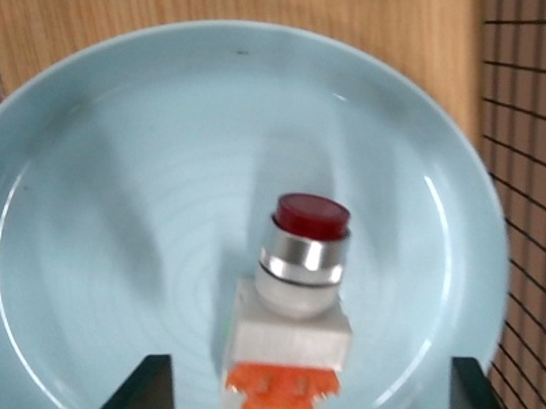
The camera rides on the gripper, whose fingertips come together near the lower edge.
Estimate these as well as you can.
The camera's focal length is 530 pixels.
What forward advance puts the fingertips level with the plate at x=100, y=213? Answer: 1.1 cm.
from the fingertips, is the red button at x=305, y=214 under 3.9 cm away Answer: No.
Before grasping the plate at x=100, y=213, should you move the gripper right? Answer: No.
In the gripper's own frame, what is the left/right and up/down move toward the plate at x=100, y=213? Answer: 6.9 cm left / 5.5 cm up.
